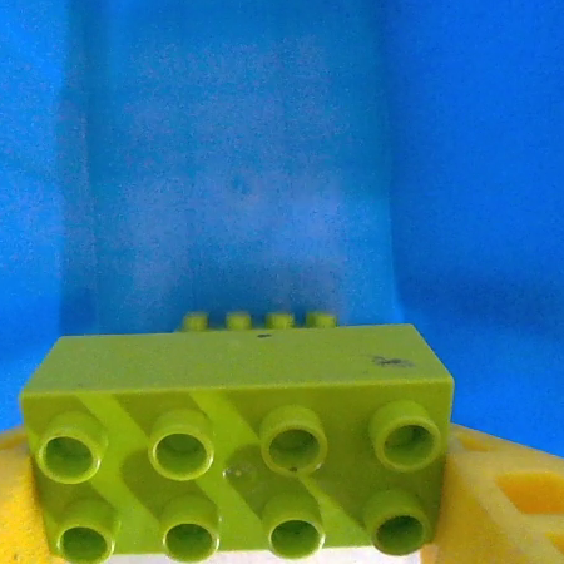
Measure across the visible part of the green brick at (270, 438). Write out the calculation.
True size ≈ 6.1 cm
Edge pixels: (30, 446), (445, 433)
Size in pixels = sqrt((445 - 30)^2 + (446 - 433)^2) = 415 px
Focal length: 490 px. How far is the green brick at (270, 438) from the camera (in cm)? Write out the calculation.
Distance from the camera = focal length * true size / size in pixels = 490 * 6.1 / 415 = 7.2 cm
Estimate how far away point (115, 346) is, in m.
0.08
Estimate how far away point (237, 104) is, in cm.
20.6
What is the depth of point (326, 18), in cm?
20.7
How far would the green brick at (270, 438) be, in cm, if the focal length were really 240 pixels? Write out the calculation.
Distance from the camera = focal length * true size / size in pixels = 240 * 6.1 / 415 = 3.5 cm
